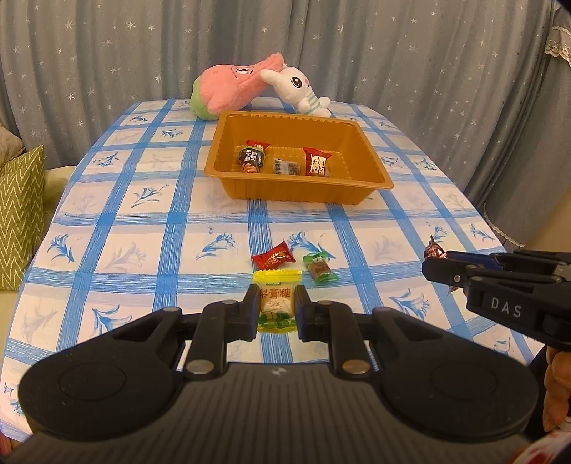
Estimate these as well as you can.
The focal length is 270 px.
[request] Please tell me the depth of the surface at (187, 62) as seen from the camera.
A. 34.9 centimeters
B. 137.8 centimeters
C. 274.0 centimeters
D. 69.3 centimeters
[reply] D
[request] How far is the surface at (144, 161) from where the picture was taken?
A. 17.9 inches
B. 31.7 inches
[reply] A
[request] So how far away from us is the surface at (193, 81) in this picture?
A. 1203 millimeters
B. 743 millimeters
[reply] B
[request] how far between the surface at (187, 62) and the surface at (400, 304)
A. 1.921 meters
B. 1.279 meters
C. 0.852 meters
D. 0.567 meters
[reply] C
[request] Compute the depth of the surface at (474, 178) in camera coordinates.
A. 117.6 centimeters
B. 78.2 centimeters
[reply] A
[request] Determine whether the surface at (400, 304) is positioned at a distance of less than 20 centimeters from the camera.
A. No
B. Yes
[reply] A
